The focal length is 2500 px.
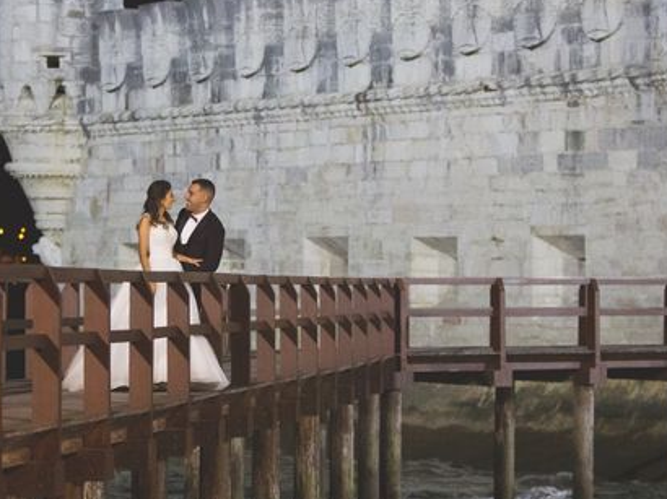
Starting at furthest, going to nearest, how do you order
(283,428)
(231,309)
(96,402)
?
1. (283,428)
2. (231,309)
3. (96,402)

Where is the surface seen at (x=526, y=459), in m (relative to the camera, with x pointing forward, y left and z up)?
(31.74, -2.45, -2.67)

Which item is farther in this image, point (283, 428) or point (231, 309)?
point (283, 428)

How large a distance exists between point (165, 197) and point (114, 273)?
7.69 ft

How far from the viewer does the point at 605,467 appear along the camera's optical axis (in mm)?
30834

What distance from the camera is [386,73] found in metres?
33.8

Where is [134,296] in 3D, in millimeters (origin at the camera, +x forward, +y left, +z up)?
(15546, 1242, -294)

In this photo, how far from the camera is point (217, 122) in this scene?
36.8 meters

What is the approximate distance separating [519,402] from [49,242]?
10942mm

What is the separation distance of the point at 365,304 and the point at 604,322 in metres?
8.09

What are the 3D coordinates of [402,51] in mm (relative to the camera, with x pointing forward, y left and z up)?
(33425, -925, 2656)

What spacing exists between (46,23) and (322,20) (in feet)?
18.8

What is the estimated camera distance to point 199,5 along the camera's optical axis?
36.9 meters

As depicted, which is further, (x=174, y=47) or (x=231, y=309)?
(x=174, y=47)

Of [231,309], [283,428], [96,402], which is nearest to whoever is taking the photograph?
[96,402]

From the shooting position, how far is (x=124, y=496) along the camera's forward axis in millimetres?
30433

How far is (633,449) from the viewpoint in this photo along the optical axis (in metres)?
30.5

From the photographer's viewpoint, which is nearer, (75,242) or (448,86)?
(448,86)

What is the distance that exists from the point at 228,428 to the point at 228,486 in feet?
2.08

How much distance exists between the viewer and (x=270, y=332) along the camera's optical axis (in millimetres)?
19089

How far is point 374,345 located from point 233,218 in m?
12.6

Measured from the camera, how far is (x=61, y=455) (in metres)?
13.7

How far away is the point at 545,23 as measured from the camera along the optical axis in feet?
103
